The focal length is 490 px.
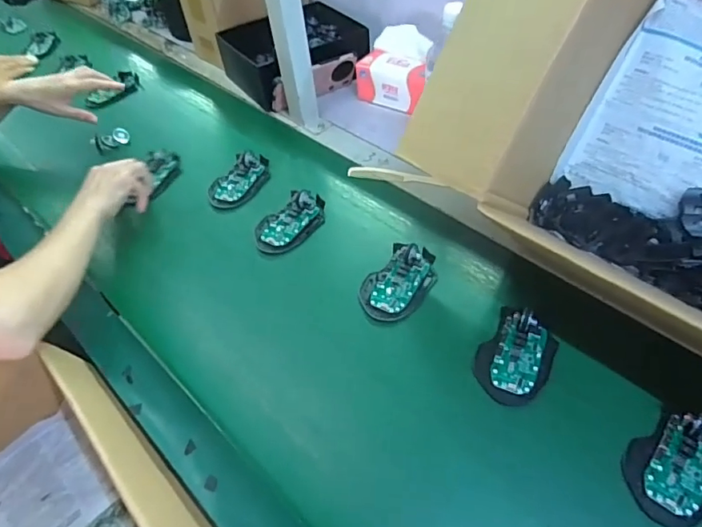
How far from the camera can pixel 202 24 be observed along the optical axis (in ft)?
3.068

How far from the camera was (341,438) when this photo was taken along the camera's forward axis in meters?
0.496

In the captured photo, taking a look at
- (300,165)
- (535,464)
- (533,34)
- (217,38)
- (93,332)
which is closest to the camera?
(535,464)

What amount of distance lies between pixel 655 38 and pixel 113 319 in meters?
0.711

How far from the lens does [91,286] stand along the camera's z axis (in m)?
0.655

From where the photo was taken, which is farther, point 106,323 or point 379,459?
point 106,323

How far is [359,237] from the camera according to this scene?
0.657 meters

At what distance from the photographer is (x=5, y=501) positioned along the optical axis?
552mm

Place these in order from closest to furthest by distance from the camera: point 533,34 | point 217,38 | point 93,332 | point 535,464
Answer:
point 535,464 < point 533,34 < point 93,332 < point 217,38

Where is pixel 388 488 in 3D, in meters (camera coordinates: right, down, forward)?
(0.036, 0.211, 0.459)

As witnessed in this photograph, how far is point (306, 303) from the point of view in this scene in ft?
1.993

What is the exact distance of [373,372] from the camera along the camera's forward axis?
53.9 cm

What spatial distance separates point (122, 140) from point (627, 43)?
76.3 cm

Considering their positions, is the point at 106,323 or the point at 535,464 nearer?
the point at 535,464

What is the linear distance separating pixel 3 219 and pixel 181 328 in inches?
14.47

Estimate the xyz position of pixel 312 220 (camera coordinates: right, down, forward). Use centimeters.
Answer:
(-5.3, -6.0, 69.4)

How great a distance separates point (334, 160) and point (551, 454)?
52.5 cm

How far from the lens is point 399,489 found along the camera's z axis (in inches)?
17.99

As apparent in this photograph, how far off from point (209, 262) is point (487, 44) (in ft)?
1.441

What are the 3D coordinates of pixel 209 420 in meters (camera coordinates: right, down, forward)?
(-0.148, 0.164, 0.519)

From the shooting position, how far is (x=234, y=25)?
3.049 feet

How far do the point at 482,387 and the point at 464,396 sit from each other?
0.021 meters

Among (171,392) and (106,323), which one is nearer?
(171,392)
